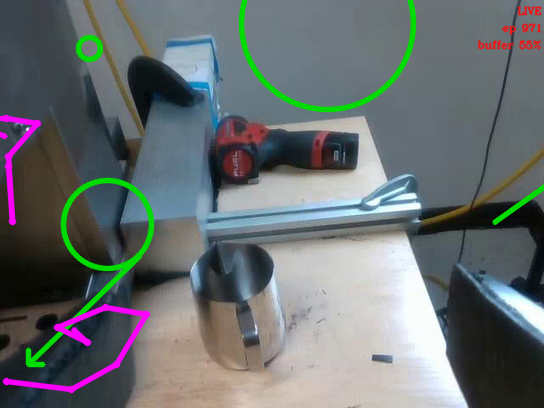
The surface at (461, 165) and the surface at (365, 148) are 0.667 m apart.
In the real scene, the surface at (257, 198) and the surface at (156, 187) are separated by 0.142 m, point to point.
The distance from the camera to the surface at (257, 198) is 0.662 m.
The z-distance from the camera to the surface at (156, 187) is 0.569 m.
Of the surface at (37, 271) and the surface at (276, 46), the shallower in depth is the surface at (37, 271).
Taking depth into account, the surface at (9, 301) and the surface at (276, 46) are 0.779 m apart.
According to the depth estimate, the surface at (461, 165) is 1.307 m from the camera.
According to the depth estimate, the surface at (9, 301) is 0.482 m from the camera.
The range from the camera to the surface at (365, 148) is 0.731 m.
